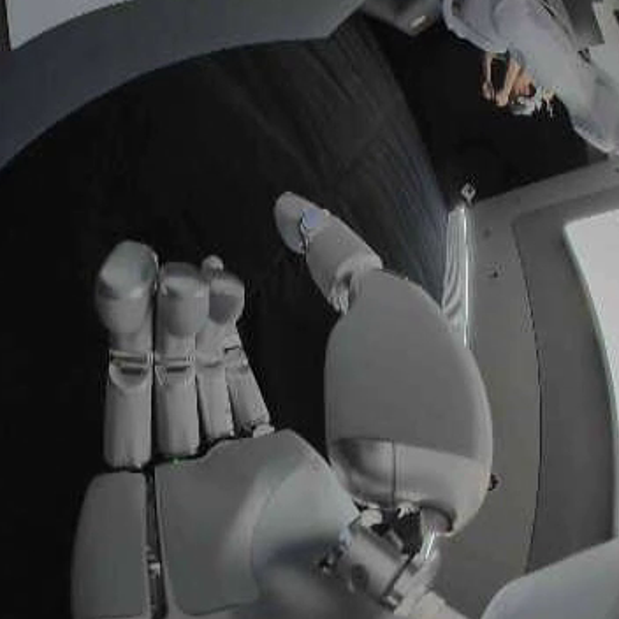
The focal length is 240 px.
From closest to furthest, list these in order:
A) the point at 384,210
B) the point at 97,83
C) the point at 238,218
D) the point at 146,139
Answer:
the point at 97,83, the point at 146,139, the point at 238,218, the point at 384,210

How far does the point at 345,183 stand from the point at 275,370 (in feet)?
2.584

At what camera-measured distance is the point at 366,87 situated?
4.776 feet

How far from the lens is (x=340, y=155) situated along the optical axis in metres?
1.066

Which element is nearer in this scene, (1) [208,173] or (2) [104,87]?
(2) [104,87]

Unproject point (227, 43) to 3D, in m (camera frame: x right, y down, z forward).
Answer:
(-0.132, -0.385, 0.302)

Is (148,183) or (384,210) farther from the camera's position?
(384,210)

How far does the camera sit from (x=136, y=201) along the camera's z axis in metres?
0.421

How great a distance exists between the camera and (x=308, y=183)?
874 millimetres

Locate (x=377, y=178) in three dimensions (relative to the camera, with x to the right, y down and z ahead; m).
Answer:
(0.430, -0.635, 1.352)

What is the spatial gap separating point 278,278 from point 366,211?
2.323 ft

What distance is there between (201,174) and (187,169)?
4.2 cm

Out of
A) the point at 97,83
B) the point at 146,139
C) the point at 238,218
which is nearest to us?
the point at 97,83

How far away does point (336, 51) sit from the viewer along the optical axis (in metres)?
1.197

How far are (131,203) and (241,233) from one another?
0.307 metres

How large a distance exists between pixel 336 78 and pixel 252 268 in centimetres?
116.3

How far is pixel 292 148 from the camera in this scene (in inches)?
32.42

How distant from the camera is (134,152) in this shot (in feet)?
1.347

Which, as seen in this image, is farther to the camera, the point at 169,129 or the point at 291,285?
the point at 291,285

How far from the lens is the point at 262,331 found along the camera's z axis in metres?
0.658

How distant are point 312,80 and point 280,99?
12.65 inches

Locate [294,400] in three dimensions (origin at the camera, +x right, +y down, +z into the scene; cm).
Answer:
(-4.3, 22.5, 71.9)

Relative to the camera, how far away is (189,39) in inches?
8.81
